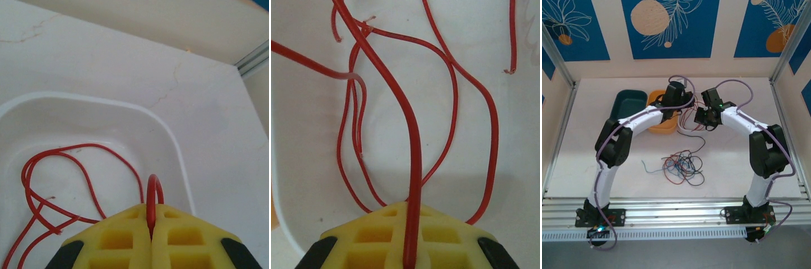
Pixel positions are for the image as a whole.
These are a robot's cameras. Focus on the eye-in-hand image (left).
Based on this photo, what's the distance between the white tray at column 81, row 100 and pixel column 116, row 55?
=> 16.1 cm
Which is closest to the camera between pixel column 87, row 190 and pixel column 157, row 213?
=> Pixel column 157, row 213
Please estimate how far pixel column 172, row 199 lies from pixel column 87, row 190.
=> 8.4 cm
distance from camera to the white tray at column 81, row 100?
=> 18.2 cm
